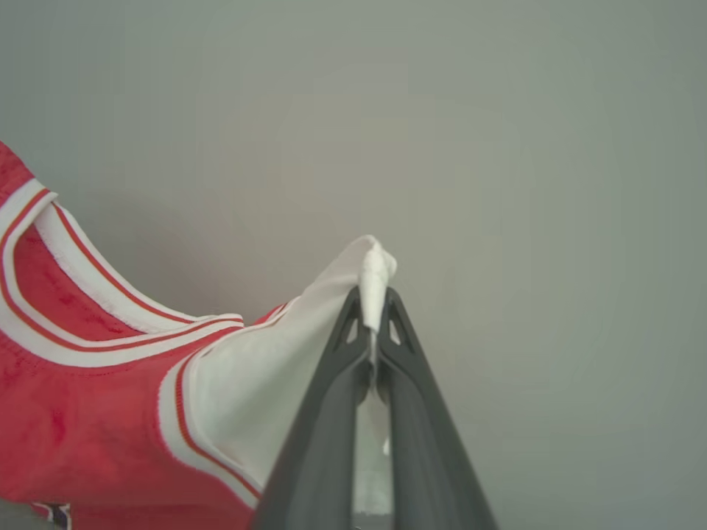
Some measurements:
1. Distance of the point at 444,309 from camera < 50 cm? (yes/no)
Yes
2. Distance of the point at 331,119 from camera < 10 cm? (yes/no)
No
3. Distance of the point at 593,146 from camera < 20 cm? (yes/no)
No
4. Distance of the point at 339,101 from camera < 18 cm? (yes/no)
No
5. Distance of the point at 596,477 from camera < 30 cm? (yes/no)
No
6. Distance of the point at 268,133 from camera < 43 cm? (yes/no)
Yes
